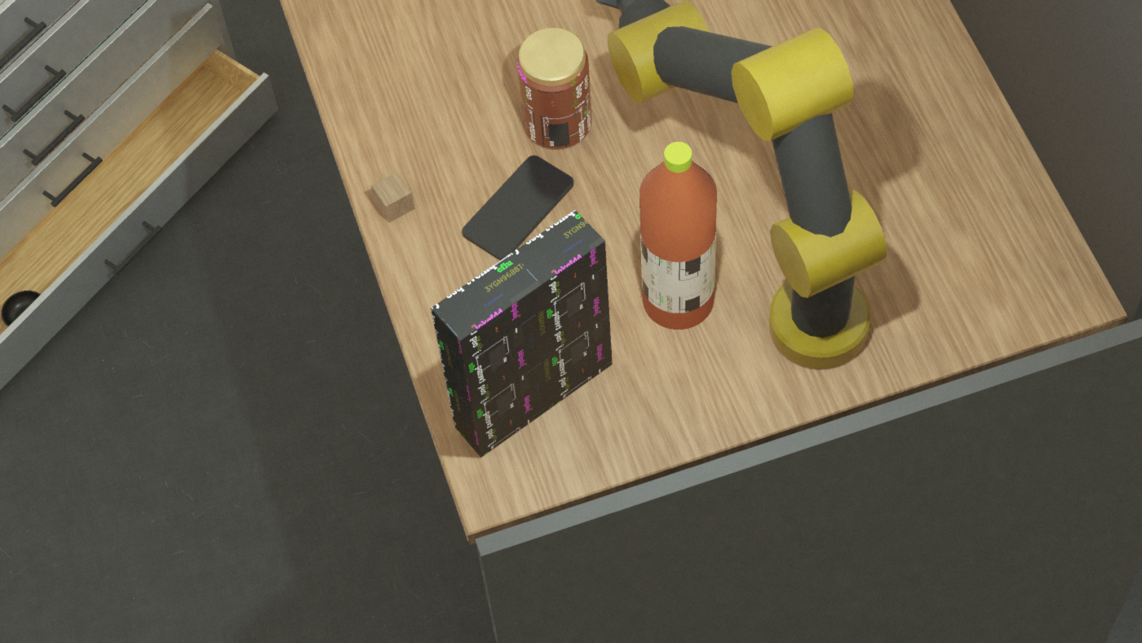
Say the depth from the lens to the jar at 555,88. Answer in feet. 8.4 ft
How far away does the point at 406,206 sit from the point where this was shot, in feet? 8.6 ft
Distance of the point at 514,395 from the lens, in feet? 7.9 ft
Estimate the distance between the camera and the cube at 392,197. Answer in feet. 8.6 ft
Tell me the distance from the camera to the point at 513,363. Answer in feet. 7.7 ft
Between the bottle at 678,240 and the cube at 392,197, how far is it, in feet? 1.4 ft
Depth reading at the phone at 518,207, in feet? 8.6 ft
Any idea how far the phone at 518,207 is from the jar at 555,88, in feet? 0.5 ft
